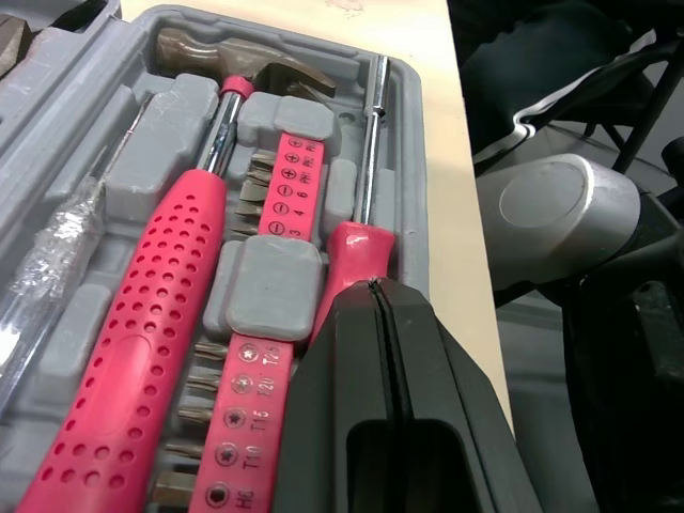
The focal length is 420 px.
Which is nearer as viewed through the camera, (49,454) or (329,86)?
(49,454)

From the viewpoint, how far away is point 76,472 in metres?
0.081

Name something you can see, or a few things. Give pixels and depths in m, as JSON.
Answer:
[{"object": "bit strip", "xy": [281, 202], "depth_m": 0.127}, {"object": "pink driver", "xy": [347, 251], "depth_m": 0.115}]

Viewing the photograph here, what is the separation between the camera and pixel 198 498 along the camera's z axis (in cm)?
8.1

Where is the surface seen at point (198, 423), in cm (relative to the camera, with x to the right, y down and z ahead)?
(-3.3, 3.8, 9.6)

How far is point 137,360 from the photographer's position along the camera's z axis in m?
0.094

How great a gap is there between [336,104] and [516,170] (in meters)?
0.180

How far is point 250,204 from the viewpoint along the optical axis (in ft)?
0.430

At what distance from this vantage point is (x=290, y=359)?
0.333 feet

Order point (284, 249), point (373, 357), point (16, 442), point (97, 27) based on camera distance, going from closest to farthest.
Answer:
1. point (373, 357)
2. point (16, 442)
3. point (284, 249)
4. point (97, 27)

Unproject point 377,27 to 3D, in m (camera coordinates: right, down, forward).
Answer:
(0.020, -0.125, 0.226)

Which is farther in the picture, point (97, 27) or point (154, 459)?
point (97, 27)

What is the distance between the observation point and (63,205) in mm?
110

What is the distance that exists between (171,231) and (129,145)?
0.035m

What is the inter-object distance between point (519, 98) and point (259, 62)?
68.8 centimetres

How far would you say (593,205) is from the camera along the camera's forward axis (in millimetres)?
254

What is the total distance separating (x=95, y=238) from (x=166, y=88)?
71mm

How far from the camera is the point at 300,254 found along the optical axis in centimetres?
11.5
